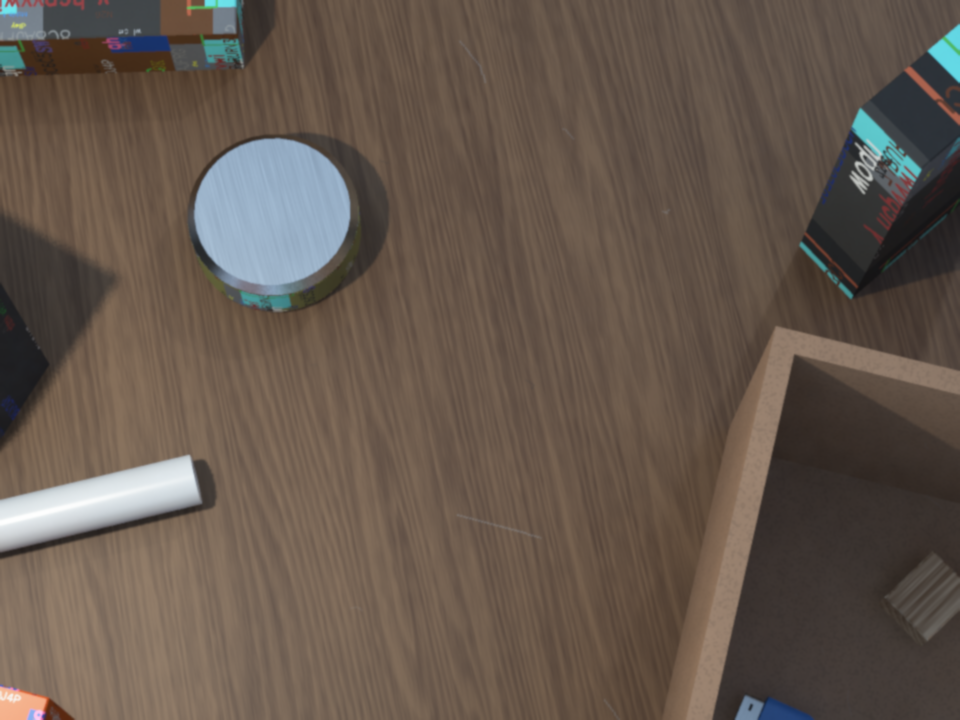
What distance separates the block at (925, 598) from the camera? 109.2 centimetres
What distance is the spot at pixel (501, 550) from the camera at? 111.8 centimetres
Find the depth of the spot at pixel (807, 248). 115.7 centimetres
